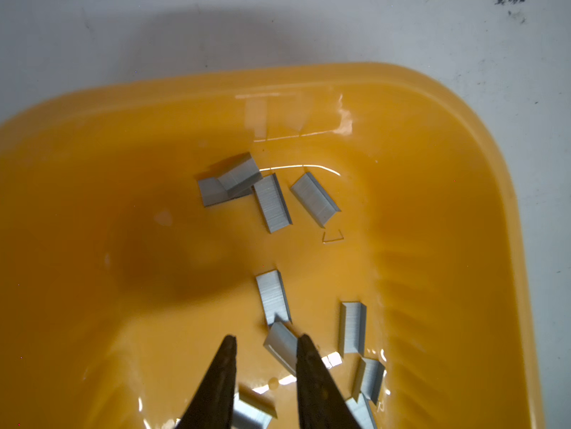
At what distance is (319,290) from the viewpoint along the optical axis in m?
0.136

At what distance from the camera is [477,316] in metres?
0.098

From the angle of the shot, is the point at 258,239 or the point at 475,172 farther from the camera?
the point at 258,239

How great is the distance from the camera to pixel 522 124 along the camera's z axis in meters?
0.175

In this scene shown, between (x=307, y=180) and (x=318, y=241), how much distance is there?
32mm

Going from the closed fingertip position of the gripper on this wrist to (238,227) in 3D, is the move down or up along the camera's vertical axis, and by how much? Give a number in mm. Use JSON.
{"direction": "up", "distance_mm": 42}

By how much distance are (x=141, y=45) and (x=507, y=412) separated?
0.681 feet

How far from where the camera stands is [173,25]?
114mm

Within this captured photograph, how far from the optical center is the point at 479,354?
9.9 cm

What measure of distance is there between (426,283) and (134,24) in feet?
0.583

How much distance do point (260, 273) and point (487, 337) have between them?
9.3cm

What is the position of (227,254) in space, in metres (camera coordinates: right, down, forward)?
(-0.030, 0.019, 0.122)

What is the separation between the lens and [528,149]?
17.8 cm

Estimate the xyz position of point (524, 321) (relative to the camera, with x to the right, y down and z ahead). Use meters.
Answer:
(0.078, 0.033, 0.087)

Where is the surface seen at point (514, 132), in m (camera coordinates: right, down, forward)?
(0.152, -0.051, 0.174)

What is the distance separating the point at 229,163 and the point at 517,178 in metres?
0.193

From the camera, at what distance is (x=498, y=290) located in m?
0.091

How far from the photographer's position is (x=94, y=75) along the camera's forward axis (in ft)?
0.346

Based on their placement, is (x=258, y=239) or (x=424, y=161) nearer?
(x=424, y=161)

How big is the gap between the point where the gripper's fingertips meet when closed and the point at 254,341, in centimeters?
3.6

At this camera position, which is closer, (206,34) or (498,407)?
(498,407)

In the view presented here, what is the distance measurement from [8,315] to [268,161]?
106 millimetres

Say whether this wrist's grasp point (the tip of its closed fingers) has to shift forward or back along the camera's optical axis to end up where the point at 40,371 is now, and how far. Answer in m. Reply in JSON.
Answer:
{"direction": "back", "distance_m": 0.020}

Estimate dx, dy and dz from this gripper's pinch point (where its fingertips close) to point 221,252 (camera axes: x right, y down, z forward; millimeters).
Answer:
(-24, -31, 26)

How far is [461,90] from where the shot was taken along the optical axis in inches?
6.38
